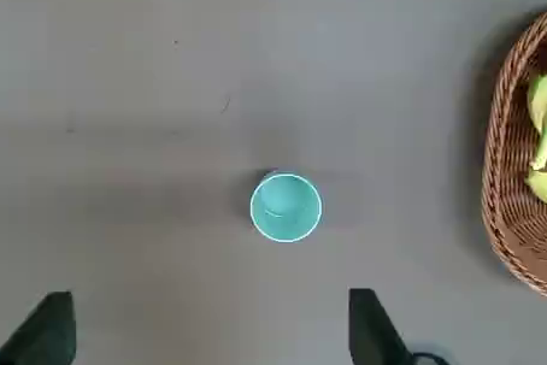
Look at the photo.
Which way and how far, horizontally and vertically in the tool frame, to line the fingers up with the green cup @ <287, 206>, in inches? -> 2.5in to the right, 3.4in down.
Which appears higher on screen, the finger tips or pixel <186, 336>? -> The finger tips.
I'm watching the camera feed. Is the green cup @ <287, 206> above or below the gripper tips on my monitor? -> Above.
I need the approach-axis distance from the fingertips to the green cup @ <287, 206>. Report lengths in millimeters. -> 408mm.
